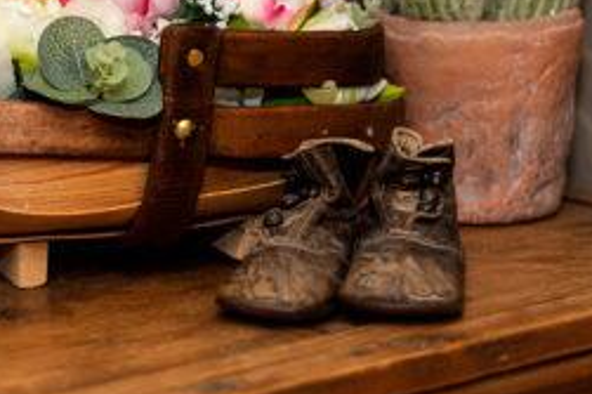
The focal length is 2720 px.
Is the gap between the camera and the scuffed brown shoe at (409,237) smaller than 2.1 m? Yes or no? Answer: yes
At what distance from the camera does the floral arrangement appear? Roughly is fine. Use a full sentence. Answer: Looking through the camera, the floral arrangement is about 1.2 m away.
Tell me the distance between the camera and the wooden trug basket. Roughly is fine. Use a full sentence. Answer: From the lens, the wooden trug basket is about 1.2 m away.
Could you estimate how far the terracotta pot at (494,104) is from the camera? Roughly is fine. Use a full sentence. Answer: As far as I can tell, the terracotta pot at (494,104) is 1.3 m from the camera.
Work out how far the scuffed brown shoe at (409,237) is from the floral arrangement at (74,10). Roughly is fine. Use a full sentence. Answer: The distance separating the scuffed brown shoe at (409,237) and the floral arrangement at (74,10) is roughly 0.2 m.
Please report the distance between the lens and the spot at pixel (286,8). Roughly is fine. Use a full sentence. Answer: Seen from the camera, the spot at pixel (286,8) lies at a depth of 1.2 m.
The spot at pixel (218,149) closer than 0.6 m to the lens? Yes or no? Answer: no
